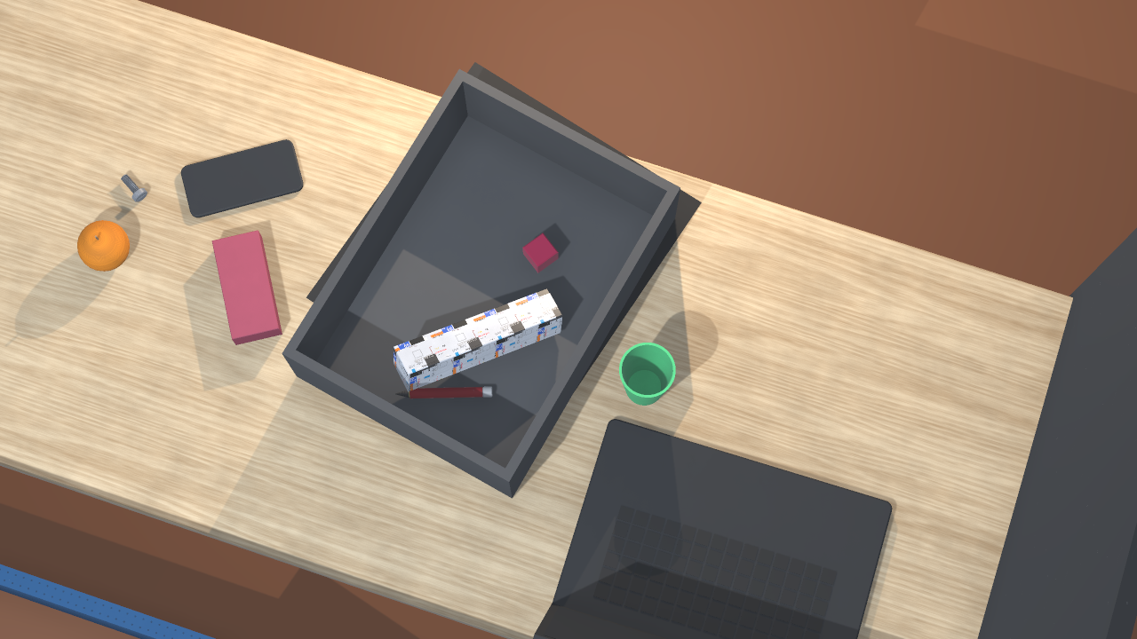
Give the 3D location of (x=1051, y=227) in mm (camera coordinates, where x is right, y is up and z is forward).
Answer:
(755, 144, 2964)

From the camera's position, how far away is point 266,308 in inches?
89.40

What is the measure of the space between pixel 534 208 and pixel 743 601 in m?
0.541

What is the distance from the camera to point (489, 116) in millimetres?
2316

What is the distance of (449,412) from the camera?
2.267m

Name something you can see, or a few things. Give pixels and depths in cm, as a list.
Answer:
- laptop [712,548]: 221.8 cm
- cube [540,253]: 228.4 cm

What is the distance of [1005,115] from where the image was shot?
3.010m

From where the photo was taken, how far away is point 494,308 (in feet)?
7.543

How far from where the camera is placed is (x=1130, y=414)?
180.0 cm

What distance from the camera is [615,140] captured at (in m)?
3.001

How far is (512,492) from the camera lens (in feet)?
7.273

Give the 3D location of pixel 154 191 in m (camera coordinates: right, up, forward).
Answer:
(-0.512, 0.158, 2.340)

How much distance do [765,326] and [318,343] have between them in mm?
538

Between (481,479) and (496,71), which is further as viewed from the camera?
(496,71)

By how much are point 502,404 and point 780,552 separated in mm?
373

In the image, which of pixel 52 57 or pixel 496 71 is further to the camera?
pixel 496 71

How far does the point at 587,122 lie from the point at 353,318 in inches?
32.68
